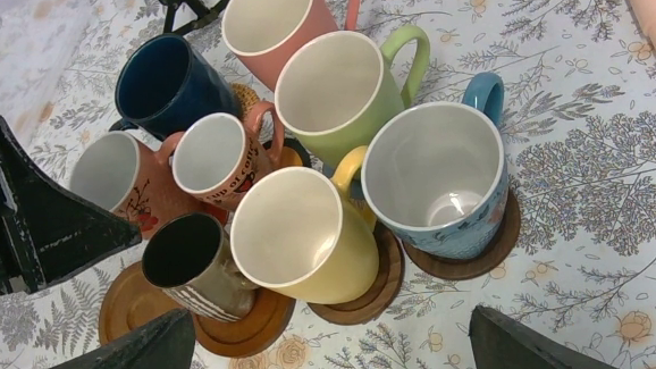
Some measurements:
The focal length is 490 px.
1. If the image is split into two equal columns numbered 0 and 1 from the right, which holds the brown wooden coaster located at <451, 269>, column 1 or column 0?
Column 0.
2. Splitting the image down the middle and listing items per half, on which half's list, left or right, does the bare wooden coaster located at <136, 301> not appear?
Right.
